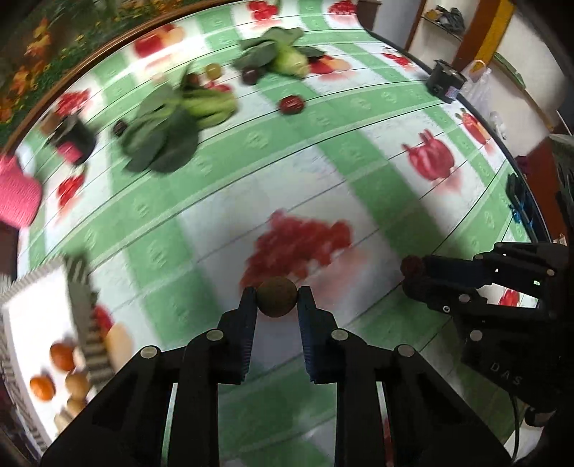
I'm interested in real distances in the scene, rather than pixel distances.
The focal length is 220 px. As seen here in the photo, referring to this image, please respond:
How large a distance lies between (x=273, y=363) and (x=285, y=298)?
6.0cm

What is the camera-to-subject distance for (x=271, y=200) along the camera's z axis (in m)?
0.171

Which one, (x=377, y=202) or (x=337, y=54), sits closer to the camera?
(x=377, y=202)

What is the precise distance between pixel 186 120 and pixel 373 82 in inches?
9.96

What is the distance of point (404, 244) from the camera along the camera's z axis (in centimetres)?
16.1

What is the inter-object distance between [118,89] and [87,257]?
0.277m

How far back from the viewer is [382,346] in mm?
137

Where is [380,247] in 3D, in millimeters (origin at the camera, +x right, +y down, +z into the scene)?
(81, 9, 160)

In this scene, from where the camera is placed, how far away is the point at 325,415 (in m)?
0.120

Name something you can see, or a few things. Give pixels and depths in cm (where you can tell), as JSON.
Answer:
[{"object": "cabbage", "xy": [287, 59], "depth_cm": 20.2}, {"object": "tablecloth", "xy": [359, 151], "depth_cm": 18.9}, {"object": "white box", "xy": [32, 316]}, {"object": "round brown fruit", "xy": [277, 296], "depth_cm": 11.1}]

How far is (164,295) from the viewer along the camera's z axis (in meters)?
0.148

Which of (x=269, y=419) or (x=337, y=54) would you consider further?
(x=337, y=54)

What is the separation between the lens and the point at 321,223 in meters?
0.165

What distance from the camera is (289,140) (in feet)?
0.626

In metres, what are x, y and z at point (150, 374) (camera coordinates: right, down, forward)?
(-0.042, 0.046, 0.054)

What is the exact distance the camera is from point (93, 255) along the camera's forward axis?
0.157 meters

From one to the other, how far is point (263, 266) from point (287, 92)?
197mm

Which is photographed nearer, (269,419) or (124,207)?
(269,419)
